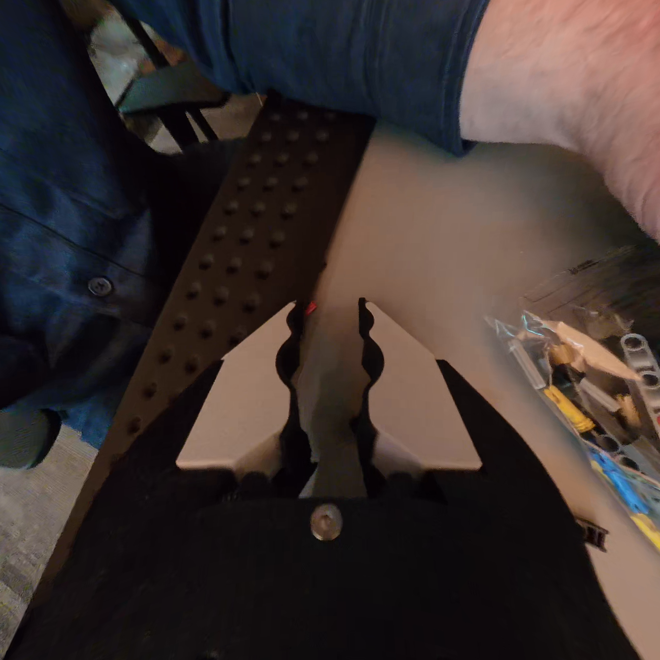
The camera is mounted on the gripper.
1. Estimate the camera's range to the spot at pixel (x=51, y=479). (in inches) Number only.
41.4
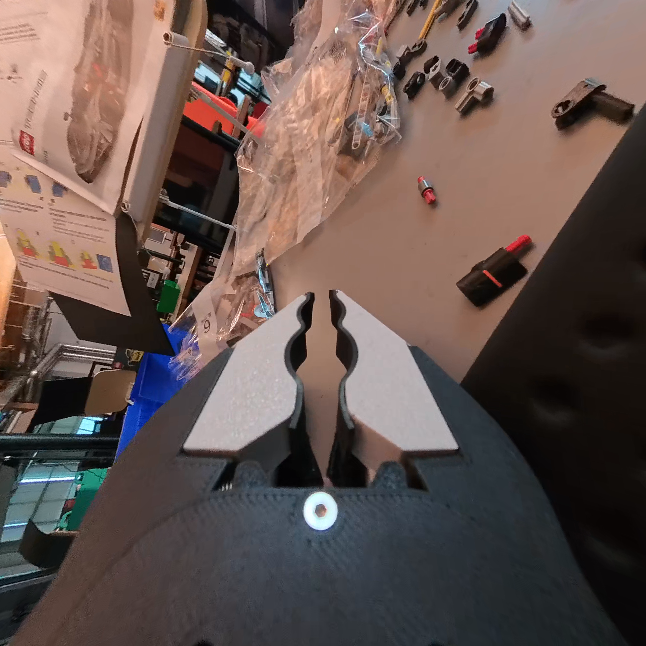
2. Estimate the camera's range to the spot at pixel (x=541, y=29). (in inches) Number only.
5.3
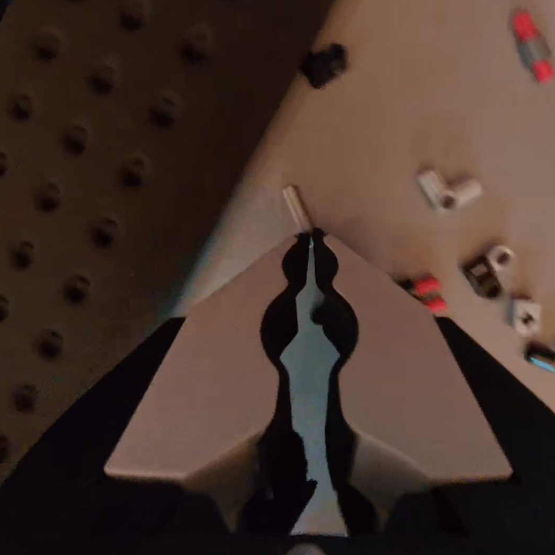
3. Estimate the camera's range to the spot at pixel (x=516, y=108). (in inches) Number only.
5.5
